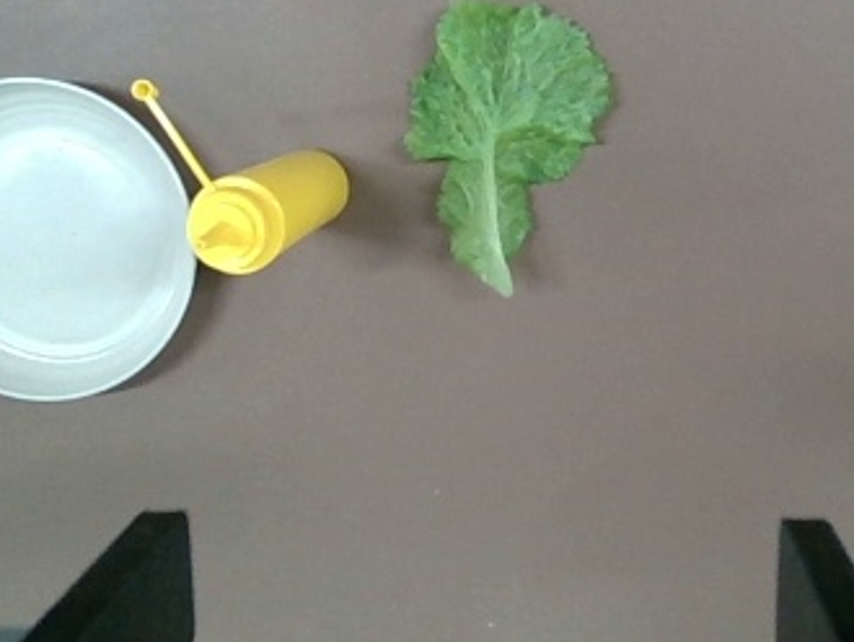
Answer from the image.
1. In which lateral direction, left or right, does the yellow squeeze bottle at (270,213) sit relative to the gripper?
left
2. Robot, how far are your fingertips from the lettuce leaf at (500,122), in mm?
about 434 mm
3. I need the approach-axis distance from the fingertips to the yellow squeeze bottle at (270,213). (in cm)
about 31.4 cm
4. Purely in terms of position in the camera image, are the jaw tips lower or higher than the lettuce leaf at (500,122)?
lower
